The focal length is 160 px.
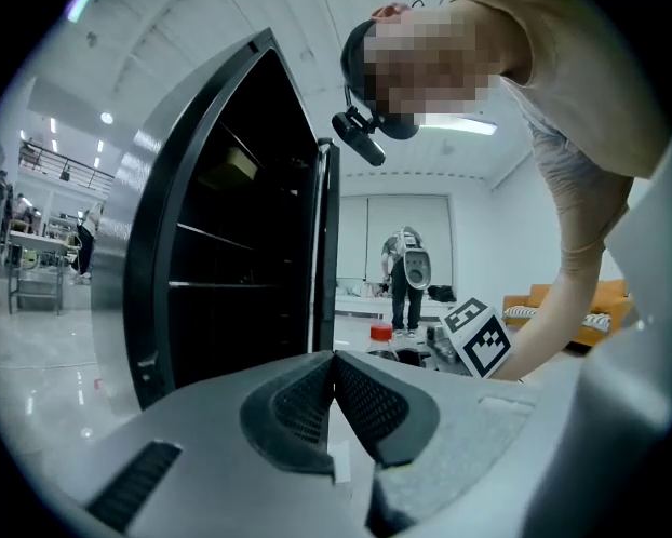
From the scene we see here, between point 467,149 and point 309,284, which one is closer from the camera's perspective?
point 309,284

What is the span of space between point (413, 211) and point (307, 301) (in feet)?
12.638

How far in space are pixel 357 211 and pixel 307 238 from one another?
3.639 metres

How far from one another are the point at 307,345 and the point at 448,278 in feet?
12.282

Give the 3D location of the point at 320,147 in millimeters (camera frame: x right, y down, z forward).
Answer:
(-53, -407, 468)

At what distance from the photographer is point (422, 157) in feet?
8.716

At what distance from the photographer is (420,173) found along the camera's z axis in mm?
3160

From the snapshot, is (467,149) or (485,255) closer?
(467,149)

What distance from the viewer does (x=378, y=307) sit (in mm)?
3127

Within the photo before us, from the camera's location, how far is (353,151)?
2.799 meters

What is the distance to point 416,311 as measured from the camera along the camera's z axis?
1941 millimetres

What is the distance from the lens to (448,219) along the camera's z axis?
3229 millimetres

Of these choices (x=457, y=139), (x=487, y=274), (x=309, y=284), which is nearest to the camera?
(x=309, y=284)

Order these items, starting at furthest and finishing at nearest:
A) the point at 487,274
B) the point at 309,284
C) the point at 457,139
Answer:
the point at 487,274, the point at 457,139, the point at 309,284

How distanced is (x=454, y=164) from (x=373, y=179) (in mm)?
1851

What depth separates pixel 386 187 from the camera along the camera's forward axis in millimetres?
3460

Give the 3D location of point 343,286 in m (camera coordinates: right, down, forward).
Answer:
(0.156, 0.400, 3.611)

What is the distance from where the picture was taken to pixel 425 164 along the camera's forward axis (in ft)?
9.384

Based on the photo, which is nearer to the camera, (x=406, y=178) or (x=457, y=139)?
(x=457, y=139)

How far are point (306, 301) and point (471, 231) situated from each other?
4092 millimetres

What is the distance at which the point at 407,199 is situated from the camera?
11.476ft

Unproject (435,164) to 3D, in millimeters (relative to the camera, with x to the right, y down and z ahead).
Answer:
(2126, -2219, 2786)

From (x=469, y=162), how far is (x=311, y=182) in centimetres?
399.2
